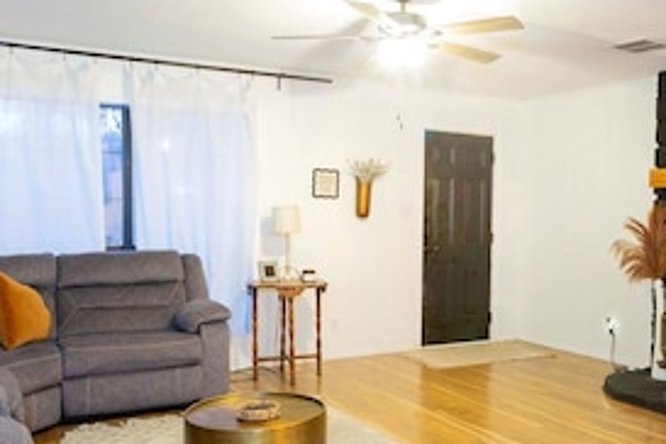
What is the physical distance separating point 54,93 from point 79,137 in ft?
1.07

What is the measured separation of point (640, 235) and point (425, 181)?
2.13 m

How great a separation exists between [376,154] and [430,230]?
2.97 ft

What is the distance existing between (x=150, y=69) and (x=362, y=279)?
7.95ft

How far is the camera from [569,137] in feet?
21.0

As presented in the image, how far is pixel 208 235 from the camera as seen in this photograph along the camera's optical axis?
571 centimetres

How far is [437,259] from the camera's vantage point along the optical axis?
675 centimetres

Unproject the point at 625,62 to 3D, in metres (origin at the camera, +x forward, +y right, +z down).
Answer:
(4.97, 2.13, -1.16)

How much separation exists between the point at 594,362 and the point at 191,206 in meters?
3.56

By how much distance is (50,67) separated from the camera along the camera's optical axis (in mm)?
5303

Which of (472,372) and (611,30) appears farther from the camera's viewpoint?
(472,372)

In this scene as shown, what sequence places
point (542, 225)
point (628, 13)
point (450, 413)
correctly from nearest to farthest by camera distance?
point (628, 13), point (450, 413), point (542, 225)

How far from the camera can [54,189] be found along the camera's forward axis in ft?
17.4

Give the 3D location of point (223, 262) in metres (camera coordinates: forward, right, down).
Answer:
(5.74, -0.80, 0.31)

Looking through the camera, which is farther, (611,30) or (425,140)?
(425,140)

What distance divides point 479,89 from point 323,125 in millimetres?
1415

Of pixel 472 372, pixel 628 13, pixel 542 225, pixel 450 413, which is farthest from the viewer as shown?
pixel 542 225

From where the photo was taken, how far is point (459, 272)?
687cm

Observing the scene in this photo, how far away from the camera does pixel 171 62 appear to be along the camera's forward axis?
18.4ft

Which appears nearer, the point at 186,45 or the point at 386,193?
the point at 186,45

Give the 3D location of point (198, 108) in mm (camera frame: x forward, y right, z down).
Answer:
(5674, -970, -855)

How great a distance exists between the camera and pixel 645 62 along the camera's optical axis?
497 centimetres

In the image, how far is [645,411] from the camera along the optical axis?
4459 mm
